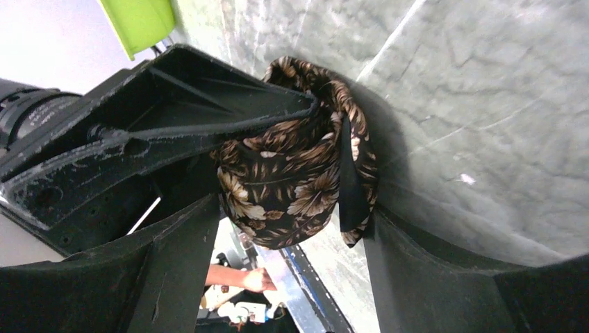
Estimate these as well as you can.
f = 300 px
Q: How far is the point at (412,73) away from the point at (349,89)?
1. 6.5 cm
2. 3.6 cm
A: 2
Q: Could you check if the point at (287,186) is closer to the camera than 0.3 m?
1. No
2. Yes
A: 2
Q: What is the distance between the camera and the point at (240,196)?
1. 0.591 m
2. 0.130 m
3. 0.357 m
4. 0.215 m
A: 2
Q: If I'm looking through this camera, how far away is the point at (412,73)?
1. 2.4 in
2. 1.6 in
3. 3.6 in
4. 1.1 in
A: 3
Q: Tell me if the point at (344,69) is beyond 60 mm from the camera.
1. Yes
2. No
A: 1
